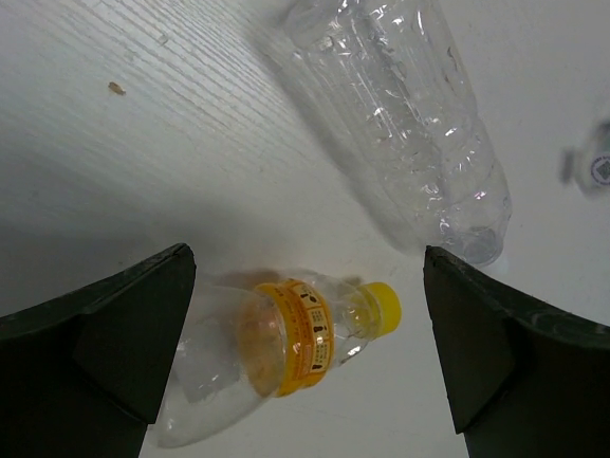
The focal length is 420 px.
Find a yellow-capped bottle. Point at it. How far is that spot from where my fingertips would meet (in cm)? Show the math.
Where the fingertips would meet: pixel (306, 254), depth ≈ 14.9 cm
Yellow-capped bottle: pixel (272, 339), depth ≈ 19.7 cm
Forward = object depth − fingertip depth = 19.7 − 14.9 = 4.8 cm
Right of the fingertips ≈ -1.8 cm
Down from the fingertips ≈ 4.5 cm
Straight-line distance = √(forward² + right² + down²) = √(4.8² + (-1.8)² + 4.5²) = 6.8 cm
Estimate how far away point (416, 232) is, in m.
0.29
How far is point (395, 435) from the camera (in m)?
0.34
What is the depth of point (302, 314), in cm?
20.0
